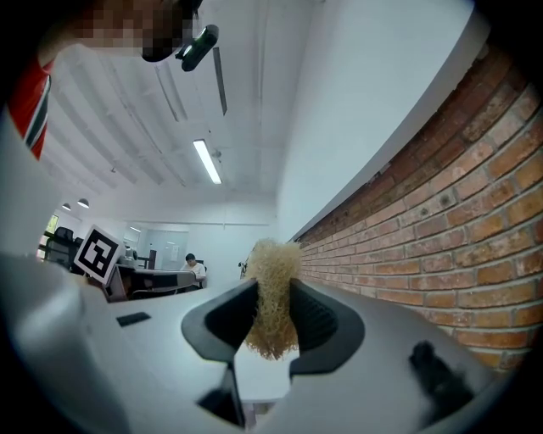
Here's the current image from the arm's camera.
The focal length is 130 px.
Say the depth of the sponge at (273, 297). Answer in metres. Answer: roughly 0.098m
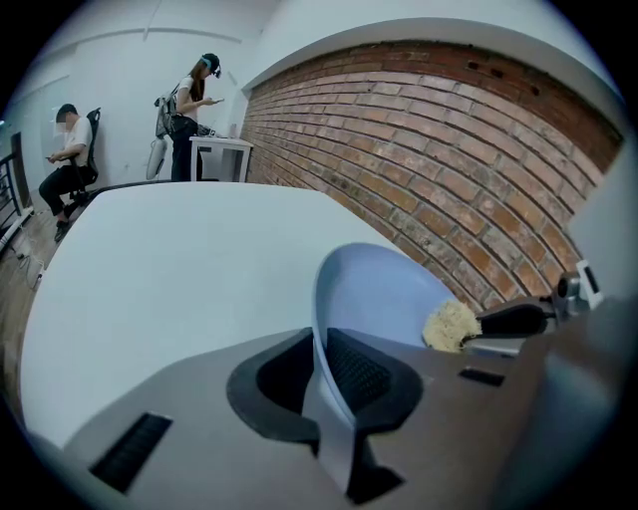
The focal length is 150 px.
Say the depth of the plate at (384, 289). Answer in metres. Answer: roughly 0.183m
